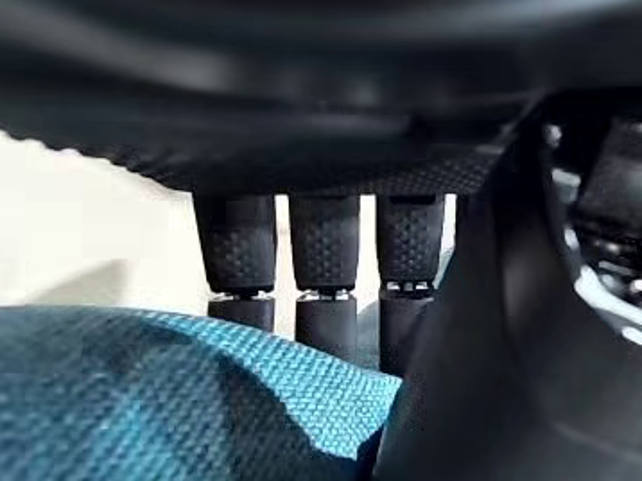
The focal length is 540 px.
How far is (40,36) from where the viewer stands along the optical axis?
0.060 m

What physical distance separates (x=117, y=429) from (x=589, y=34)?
82 mm

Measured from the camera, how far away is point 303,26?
0.183 feet

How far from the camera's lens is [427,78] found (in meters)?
0.060

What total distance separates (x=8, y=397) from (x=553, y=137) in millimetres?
82

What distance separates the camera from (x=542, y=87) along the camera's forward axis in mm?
59

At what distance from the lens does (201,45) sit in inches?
2.26

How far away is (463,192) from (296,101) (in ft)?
0.131

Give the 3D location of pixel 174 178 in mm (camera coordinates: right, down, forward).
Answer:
(-22, -9, 86)

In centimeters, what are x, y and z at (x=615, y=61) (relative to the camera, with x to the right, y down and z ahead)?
(3.1, -1.9, 5.5)

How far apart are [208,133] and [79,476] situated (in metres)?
0.051

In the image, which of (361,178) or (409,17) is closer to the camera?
(409,17)

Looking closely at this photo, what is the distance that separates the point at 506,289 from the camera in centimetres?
6.5

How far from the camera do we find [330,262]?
0.148 metres

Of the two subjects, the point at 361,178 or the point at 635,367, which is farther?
the point at 361,178

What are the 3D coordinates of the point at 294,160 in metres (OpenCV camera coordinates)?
(-0.003, -0.012, 0.080)

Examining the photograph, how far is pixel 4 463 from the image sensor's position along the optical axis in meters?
0.078

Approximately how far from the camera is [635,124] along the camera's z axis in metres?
0.060

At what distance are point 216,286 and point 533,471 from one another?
0.333 ft
